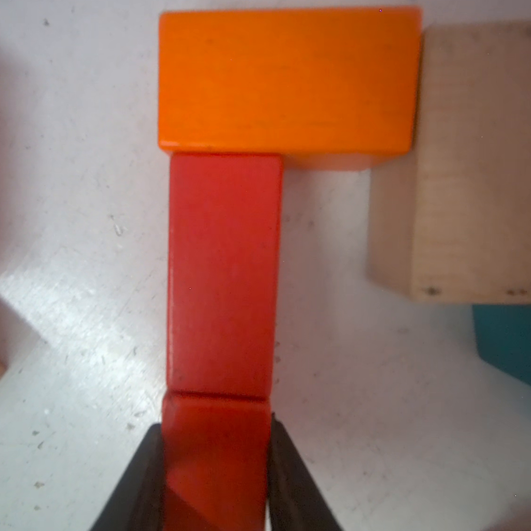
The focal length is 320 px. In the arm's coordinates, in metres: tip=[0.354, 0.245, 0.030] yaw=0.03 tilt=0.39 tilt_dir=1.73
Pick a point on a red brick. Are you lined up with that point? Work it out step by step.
Red brick: at (218, 466)
Where the gripper would land: (222, 440)
Gap right in the picture ≈ 0.000 m
Gap up in the picture ≈ 0.002 m
Picture right, in the arm's axes = (cos(yaw), sin(yaw)) = (cos(0.03), sin(0.03)) = (1.000, 0.030)
Picture up, in the arm's axes = (-sin(yaw), cos(yaw)) = (-0.030, 1.000)
Move = gap right × picture right + gap up × picture up = 0.000 × (1.000, 0.030) + 0.002 × (-0.030, 1.000) = (0.000, 0.002) m
Target = tip + move = (0.354, 0.245) + (0.000, 0.002) = (0.354, 0.247) m
Length of the move = √(0.000² + 0.002²) = 0.002 m
Lined up (within 0.02 m)? 0.002 < 0.02, so yes
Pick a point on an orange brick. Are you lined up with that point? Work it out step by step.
Orange brick: at (285, 76)
Where the gripper would land: (222, 440)
Gap right in the picture ≈ 0.015 m
Gap up in the picture ≈ 0.092 m
Picture right, in the arm's axes = (cos(yaw), sin(yaw)) = (cos(0.03), sin(0.03)) = (1.000, 0.030)
Picture up, in the arm's axes = (-sin(yaw), cos(yaw)) = (-0.030, 1.000)
Move = gap right × picture right + gap up × picture up = 0.015 × (1.000, 0.030) + 0.092 × (-0.030, 1.000) = (0.012, 0.092) m
Target = tip + move = (0.354, 0.245) + (0.012, 0.092) = (0.366, 0.337) m
Length of the move = √(0.012² + 0.092²) = 0.093 m
Lined up (within 0.02 m)? 0.093 ≥ 0.02, so no
